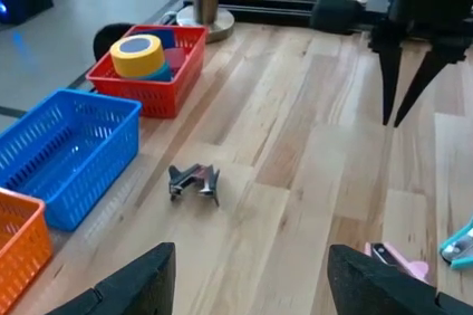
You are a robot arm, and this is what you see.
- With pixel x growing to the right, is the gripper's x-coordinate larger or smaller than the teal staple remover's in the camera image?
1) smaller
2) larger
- 1)
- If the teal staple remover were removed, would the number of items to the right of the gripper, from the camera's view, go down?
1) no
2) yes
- 2)
